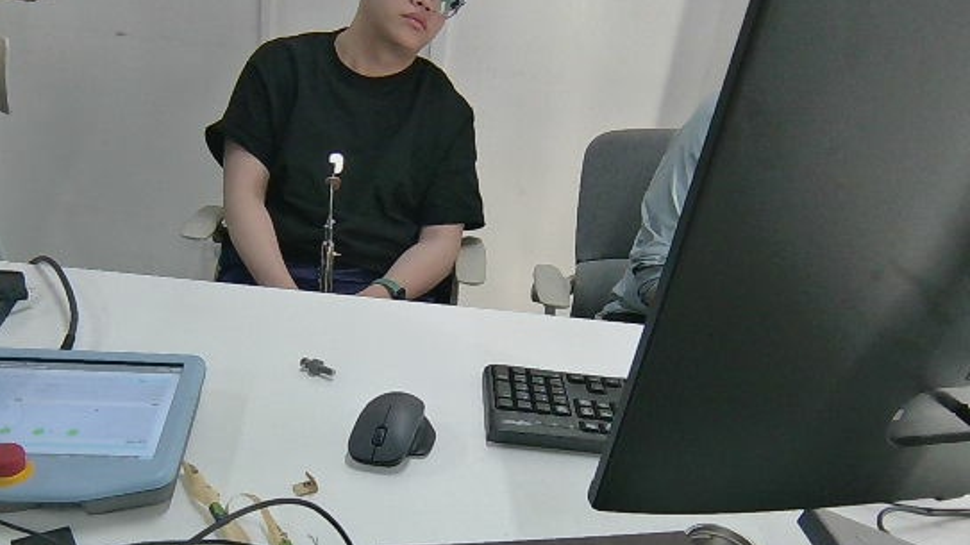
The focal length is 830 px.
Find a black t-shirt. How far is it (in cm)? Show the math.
Location: (343, 142)
Opposite edges: (297, 37), (399, 253)
Size in pixels = √((399 − 297)² + (253 − 37)²) = 239 px
Real size ≈ 39.5 cm
Depth = focal length × real size ÷ size in pixels = 830 × 39.5 ÷ 239 = 137.2 cm
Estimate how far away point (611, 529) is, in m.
0.703
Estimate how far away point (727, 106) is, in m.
0.363
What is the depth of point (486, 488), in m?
0.737
